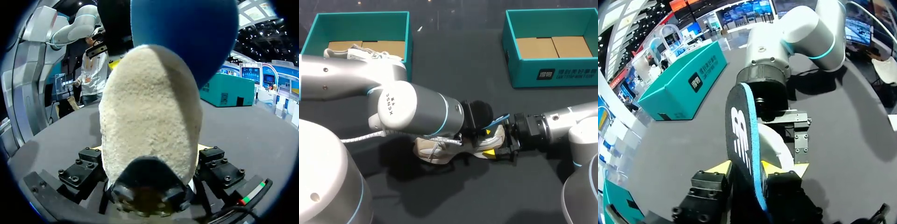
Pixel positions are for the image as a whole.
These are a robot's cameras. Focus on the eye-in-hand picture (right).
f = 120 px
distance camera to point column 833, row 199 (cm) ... 10.9
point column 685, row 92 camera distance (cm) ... 32.2
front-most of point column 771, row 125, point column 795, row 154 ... point column 795, row 154
